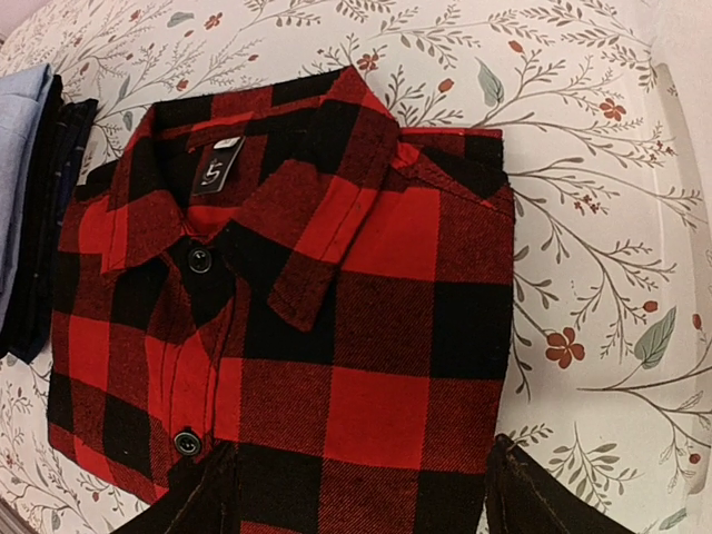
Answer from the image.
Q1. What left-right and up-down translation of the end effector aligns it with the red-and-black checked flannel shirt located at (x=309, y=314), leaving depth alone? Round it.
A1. 2 cm left and 1 cm up

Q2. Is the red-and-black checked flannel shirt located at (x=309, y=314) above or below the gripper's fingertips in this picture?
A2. above

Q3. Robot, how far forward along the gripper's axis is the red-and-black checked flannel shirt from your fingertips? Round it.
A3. 6 cm

